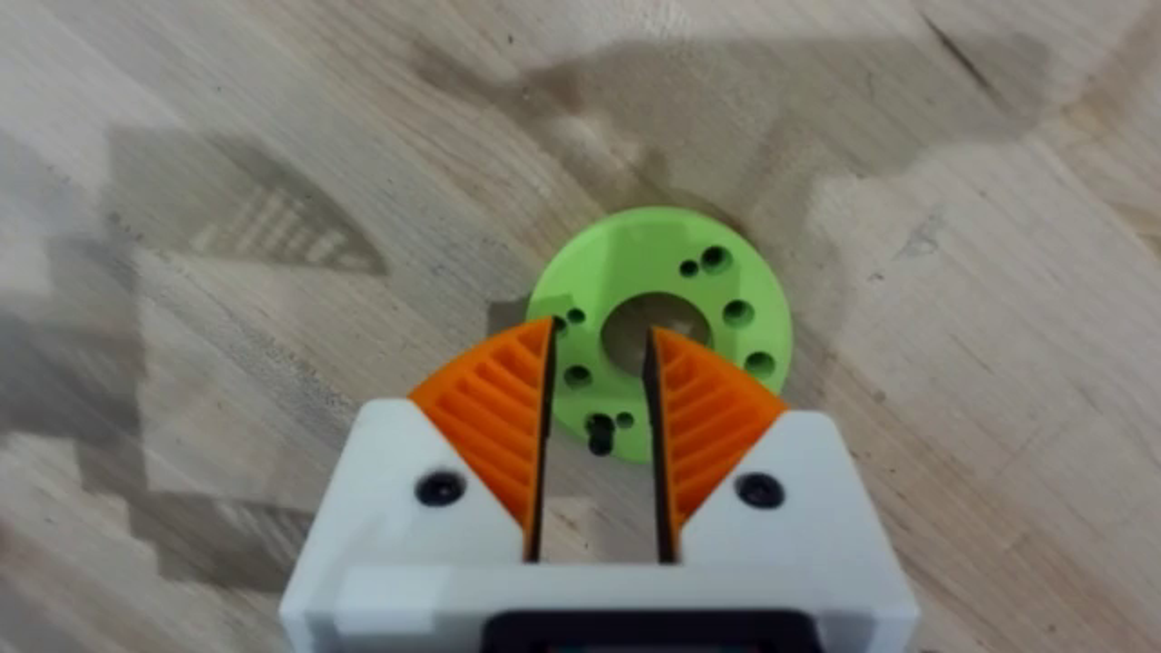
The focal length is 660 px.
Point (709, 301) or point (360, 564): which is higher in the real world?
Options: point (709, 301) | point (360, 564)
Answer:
point (360, 564)
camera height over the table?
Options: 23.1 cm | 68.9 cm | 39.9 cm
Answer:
23.1 cm
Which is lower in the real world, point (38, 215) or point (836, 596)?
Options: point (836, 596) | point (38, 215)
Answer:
point (38, 215)
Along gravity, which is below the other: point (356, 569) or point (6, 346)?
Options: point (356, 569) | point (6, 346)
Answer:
point (6, 346)
